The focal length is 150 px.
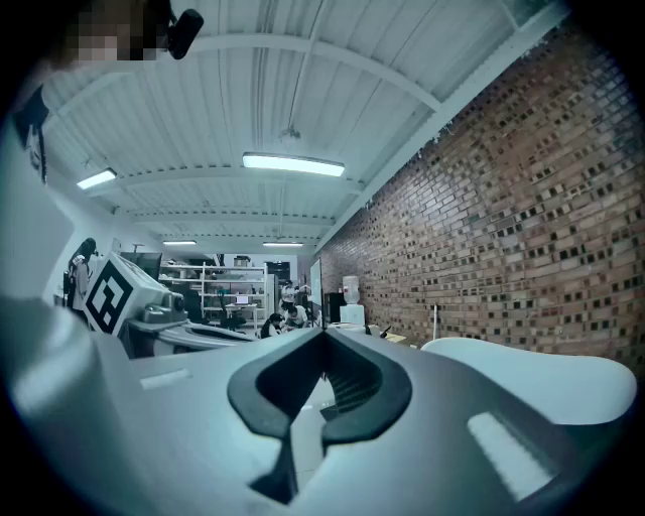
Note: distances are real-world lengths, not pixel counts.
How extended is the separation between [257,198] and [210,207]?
122.5 centimetres

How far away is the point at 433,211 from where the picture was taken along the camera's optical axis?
1230mm

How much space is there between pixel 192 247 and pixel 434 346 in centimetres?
606.6

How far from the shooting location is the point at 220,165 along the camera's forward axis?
6.014 feet

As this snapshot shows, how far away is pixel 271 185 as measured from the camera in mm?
2493

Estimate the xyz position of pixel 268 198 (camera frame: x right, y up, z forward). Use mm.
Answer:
(-1166, 1116, 2857)

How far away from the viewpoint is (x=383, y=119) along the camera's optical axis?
1358 mm

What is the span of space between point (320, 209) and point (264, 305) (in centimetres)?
323.9

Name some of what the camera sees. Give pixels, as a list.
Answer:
- bathtub (524, 368)

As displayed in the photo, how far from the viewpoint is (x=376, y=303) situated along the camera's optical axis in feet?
6.816

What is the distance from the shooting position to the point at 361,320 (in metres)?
2.112

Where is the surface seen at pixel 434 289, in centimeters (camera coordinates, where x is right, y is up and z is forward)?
(100.7, -34.0, 121.5)

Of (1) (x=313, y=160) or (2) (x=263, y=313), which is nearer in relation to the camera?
(1) (x=313, y=160)

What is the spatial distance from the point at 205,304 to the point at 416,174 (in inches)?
227.46

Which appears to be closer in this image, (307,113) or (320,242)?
(307,113)

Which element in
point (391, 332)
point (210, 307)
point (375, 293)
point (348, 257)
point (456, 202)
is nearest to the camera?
point (456, 202)

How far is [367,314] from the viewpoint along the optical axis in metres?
2.268

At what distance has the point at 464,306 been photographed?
0.926m
